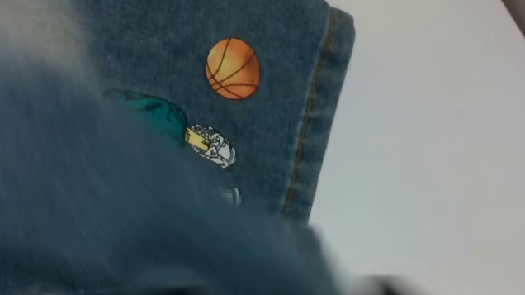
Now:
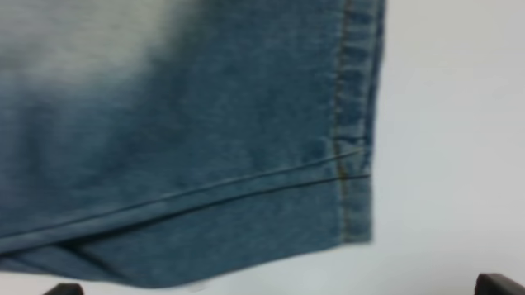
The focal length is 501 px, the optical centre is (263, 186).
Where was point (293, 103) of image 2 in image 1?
[226, 211]
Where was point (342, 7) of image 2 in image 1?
[299, 127]
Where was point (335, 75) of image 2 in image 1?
[276, 192]
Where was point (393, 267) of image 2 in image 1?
out of view
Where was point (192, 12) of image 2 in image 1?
[140, 91]
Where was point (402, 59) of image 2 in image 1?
[342, 188]
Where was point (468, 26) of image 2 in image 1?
[409, 172]
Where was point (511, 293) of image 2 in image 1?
on the gripper
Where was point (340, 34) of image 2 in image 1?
[290, 152]
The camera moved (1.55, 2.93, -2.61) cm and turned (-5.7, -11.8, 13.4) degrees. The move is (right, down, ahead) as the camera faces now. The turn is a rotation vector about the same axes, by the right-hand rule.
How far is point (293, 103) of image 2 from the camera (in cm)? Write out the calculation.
Same point in image 1: (226, 211)
Lens distortion: small
Without the rotation = (226, 211) rotated by (5.7, 11.8, -13.4) degrees = (330, 157)
Disparity in y = 157 - 103 = 54 px
Pixels from centre = 157 - 186 = -29 px
Depth = (focal length · move down - pixels from centre · move ahead) / disparity = (501 · 2.93 - (-29) · (-2.61)) / 54 = (1467.93 - 75.69) / 54 = 1392.24 / 54 = 25.8 cm
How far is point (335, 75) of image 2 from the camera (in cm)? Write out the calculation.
Same point in image 1: (276, 192)
Lens distortion: small
Without the rotation = (276, 192) rotated by (5.7, 11.8, -13.4) degrees = (376, 126)
Disparity in y = 126 - 75 = 51 px
Pixels from centre = 126 - 186 = -60 px
Depth = (focal length · move down - pixels from centre · move ahead) / disparity = (501 · 2.93 - (-60) · (-2.61)) / 51 = (1467.93 - 156.6) / 51 = 1311.33 / 51 = 25.7 cm
